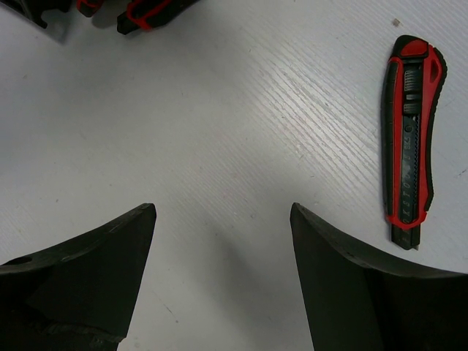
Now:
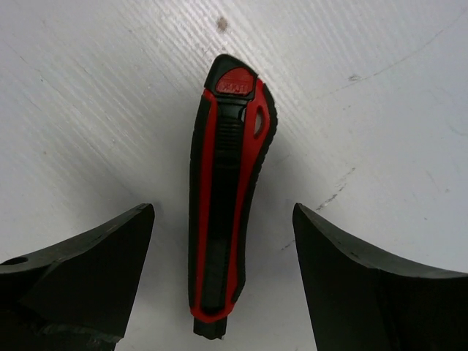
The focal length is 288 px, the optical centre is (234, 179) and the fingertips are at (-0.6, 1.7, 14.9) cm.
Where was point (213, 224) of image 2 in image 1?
[405, 146]
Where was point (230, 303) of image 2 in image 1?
[423, 212]
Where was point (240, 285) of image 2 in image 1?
[430, 196]
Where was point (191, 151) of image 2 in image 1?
[384, 98]
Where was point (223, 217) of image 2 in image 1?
[412, 140]
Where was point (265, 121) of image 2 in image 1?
[438, 69]
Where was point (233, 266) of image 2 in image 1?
[423, 180]
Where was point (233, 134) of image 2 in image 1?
[415, 80]
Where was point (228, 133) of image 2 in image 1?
[411, 80]
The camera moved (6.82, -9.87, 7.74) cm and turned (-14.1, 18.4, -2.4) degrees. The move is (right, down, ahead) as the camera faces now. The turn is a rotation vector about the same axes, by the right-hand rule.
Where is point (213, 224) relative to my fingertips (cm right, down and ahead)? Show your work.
Same point in image 1: (405, 146)
Lens distortion: small
With the camera's turn undone = (405, 146) rotated by (14.1, -18.4, 2.4) degrees = (305, 84)
Shift in y = 84 - 224 = -140 px
Pixels from centre = 84 - 179 = -95 px
Depth = (focal length * move down - pixels from centre * move ahead) / shift = (288 * (-9.87) - (-95) * 7.74) / (-140) = (-2842.56 - (-735.3)) / (-140) = -2107.26 / (-140) = 15.1 cm
Right of the camera = (x - centre x) * depth / focal length = (213 - 234) * 15.1 / 288 = -1.1 cm
Down from the camera = (y - centre y) * depth / focal length = (224 - 179) * 15.1 / 288 = 2.4 cm
Offset = (right, down, depth) - fingertips = (-1.1, 2.4, 15.1) - (-0.6, 1.7, 14.9) = (-0.5, 0.7, 0.2) cm
Would the fingertips close on that exact spot? yes
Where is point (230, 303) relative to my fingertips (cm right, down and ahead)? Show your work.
Same point in image 1: (423, 212)
Lens distortion: small
With the camera's turn undone = (423, 212) rotated by (14.1, -18.4, 2.4) degrees = (310, 146)
Shift in y = 146 - 303 = -157 px
Pixels from centre = 146 - 179 = -33 px
Depth = (focal length * move down - pixels from centre * move ahead) / shift = (288 * (-9.87) - (-33) * 7.74) / (-157) = (-2842.56 - (-255.42)) / (-157) = -2587.14 / (-157) = 16.5 cm
Right of the camera = (x - centre x) * depth / focal length = (230 - 234) * 16.5 / 288 = -0.2 cm
Down from the camera = (y - centre y) * depth / focal length = (303 - 179) * 16.5 / 288 = 7.1 cm
Offset = (right, down, depth) - fingertips = (-0.2, 7.1, 16.5) - (-0.6, 1.7, 14.9) = (0.4, 5.4, 1.6) cm
Would the fingertips close on that exact spot? no
